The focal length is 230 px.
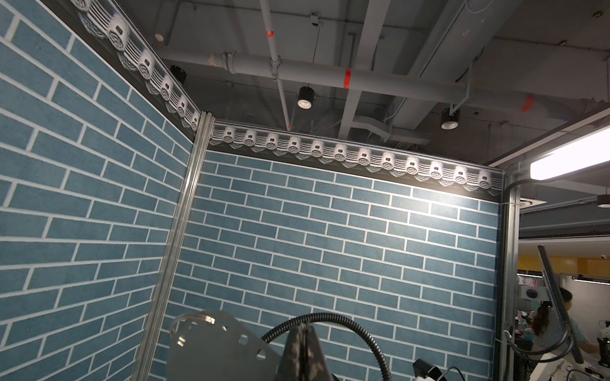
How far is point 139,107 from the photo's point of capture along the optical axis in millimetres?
534

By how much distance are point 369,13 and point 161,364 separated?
2328 millimetres

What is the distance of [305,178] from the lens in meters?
0.760

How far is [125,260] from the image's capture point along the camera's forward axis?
0.561 m

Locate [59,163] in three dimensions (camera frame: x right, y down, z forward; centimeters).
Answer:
(-42.5, -4.5, 38.8)

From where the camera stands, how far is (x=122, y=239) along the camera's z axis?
1.780 feet

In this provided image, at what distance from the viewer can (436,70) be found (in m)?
2.139

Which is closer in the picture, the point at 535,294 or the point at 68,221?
the point at 68,221

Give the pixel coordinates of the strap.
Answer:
(197, 316)

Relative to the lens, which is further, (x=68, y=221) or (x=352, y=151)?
(x=352, y=151)

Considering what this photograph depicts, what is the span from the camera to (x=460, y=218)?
0.725 metres

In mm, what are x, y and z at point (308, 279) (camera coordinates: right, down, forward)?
(9, 263, 698)

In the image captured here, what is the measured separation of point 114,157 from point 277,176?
42.3cm

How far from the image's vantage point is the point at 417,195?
74.1 centimetres

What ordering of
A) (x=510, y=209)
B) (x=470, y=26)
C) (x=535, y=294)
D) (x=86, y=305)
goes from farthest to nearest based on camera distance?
(x=470, y=26)
(x=510, y=209)
(x=535, y=294)
(x=86, y=305)

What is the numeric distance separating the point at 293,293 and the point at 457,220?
563 mm

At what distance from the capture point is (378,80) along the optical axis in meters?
2.146

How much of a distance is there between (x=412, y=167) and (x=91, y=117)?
2.727 feet
